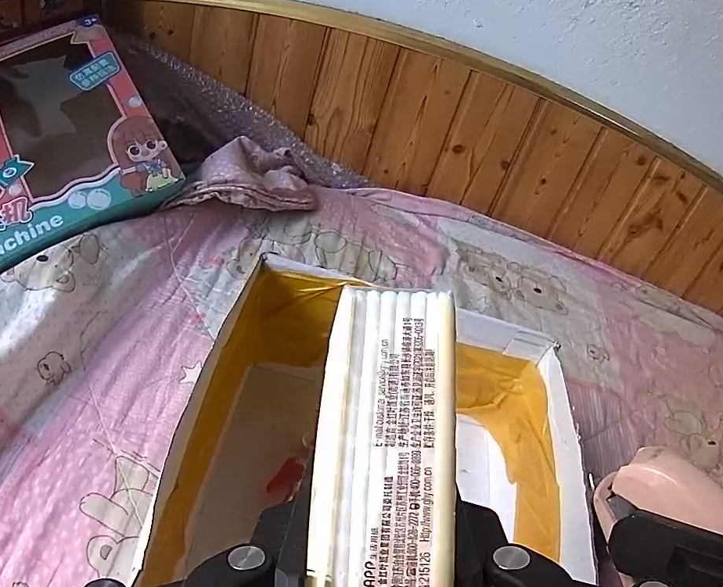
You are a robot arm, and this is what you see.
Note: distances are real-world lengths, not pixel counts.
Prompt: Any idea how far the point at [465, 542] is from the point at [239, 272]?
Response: I'd say 0.435 m.

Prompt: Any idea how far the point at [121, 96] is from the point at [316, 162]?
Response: I'd say 0.274 m.

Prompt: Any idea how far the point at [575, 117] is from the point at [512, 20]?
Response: I'd say 0.148 m.

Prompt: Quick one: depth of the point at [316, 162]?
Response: Depth: 0.634 m.

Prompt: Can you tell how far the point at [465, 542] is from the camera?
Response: Depth: 0.080 m.

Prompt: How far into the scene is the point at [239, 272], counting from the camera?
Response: Estimated at 0.484 m.

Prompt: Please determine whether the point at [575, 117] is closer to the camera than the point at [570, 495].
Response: No

